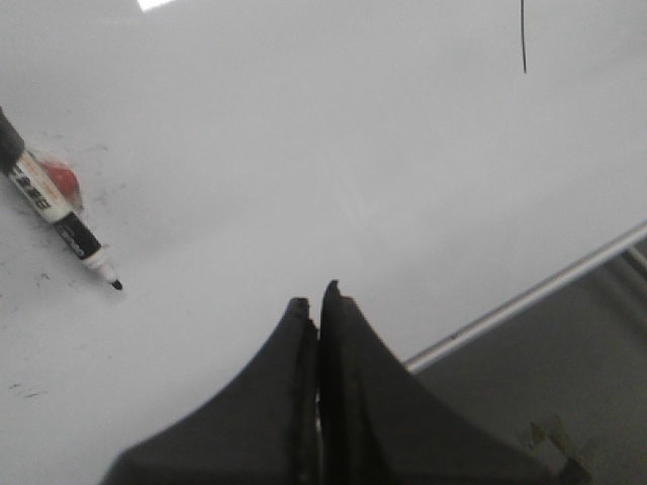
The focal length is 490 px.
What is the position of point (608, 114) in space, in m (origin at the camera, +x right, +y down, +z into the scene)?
(0.246, -0.091, 0.433)

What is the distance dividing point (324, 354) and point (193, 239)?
0.812 feet

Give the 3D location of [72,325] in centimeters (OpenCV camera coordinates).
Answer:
(-16.8, 7.0, 33.3)

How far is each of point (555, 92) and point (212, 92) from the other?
0.275 metres

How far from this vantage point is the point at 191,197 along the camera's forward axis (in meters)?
0.333

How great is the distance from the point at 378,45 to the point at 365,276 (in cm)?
17.7

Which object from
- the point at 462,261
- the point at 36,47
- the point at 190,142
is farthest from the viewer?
the point at 462,261

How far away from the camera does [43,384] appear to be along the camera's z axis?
33.8 centimetres

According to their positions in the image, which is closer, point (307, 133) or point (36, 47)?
point (36, 47)

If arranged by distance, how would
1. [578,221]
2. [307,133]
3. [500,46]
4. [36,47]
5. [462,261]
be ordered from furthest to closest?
[578,221]
[462,261]
[500,46]
[307,133]
[36,47]

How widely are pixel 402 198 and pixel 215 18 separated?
0.618 feet

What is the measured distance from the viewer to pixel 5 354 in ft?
1.060

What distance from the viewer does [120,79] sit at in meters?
0.295

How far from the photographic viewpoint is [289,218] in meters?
0.364

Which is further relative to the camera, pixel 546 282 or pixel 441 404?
pixel 546 282

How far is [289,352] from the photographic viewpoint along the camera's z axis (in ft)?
0.314

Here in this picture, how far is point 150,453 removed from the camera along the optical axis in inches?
2.25

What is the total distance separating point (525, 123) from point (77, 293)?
1.177ft

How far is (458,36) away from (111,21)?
9.17 inches

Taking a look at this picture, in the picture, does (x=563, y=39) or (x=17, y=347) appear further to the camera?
(x=563, y=39)

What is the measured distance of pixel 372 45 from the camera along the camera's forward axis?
34.3cm

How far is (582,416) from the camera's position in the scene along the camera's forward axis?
1073 mm

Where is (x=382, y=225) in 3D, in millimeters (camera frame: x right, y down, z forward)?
(46, 5, 394)
